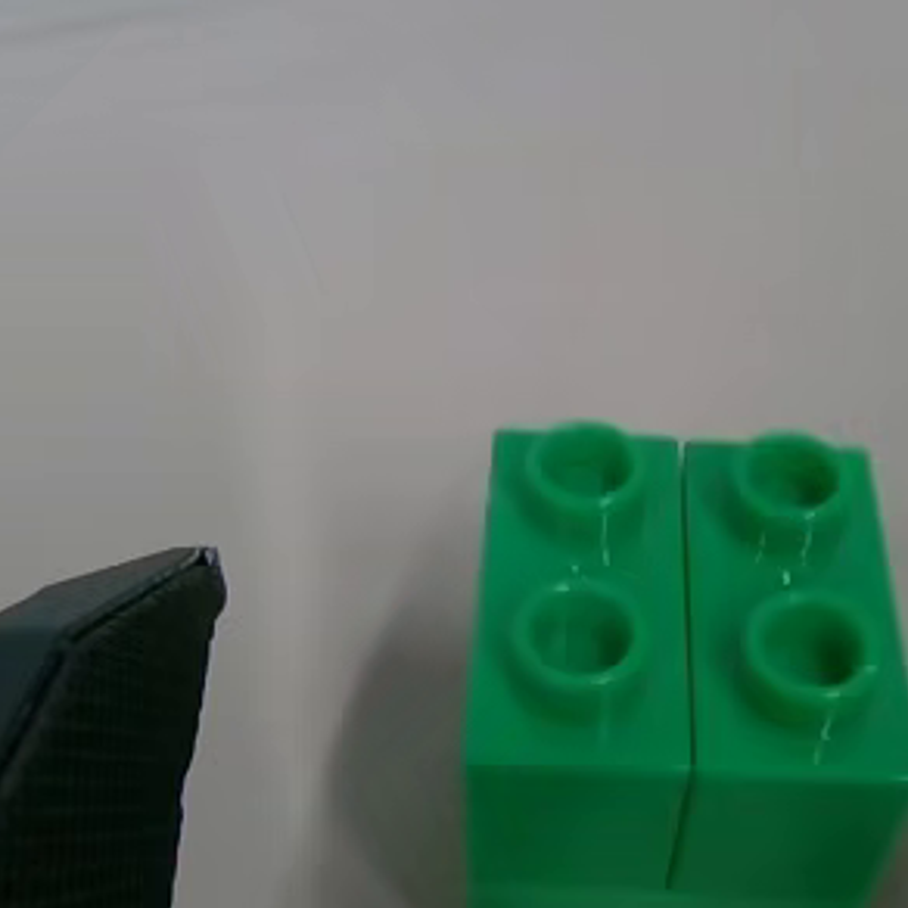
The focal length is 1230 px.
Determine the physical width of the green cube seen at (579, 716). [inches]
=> 0.6
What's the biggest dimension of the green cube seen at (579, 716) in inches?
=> 1.5
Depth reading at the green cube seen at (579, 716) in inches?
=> 3.5
